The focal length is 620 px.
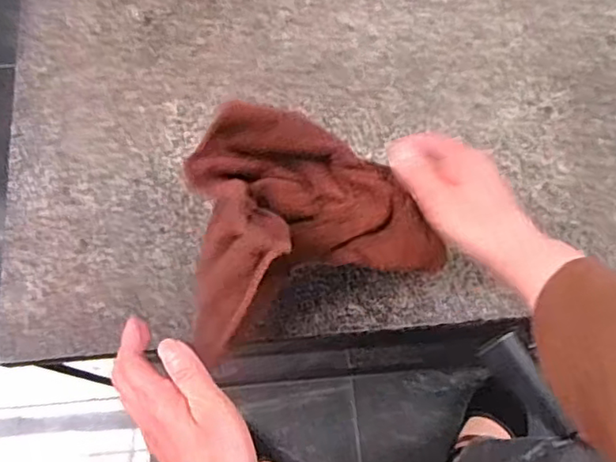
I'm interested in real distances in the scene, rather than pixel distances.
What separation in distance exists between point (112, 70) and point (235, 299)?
297mm

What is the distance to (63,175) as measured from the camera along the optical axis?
567 millimetres

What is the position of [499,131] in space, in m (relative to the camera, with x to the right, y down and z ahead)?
(0.176, -0.092, 0.573)

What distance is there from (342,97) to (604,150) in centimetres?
24.3

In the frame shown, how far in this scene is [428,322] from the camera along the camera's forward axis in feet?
1.72

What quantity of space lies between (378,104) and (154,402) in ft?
1.14

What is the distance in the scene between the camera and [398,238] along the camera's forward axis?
1.433 feet

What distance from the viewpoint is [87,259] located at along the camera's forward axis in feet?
1.78

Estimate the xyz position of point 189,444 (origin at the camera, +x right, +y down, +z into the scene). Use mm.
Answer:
(-71, 127, 367)

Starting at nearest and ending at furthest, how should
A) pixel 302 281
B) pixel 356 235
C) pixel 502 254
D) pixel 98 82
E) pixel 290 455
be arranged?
pixel 502 254 < pixel 356 235 < pixel 302 281 < pixel 98 82 < pixel 290 455

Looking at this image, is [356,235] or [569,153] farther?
[569,153]

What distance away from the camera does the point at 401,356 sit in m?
0.92

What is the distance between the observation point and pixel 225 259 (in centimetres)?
43.7

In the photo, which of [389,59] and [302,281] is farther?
[389,59]

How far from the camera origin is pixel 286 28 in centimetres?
61.1

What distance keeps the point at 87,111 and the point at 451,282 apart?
0.38 meters

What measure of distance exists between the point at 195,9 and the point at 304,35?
114mm

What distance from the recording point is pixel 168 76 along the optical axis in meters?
0.60

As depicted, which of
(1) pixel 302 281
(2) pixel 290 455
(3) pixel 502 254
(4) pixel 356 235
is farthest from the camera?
(2) pixel 290 455

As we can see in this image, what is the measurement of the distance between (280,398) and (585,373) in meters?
0.63

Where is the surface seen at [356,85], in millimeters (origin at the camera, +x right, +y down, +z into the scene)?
(46, -139, 592)

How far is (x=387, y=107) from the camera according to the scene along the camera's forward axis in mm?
584

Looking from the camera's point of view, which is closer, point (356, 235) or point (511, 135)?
point (356, 235)
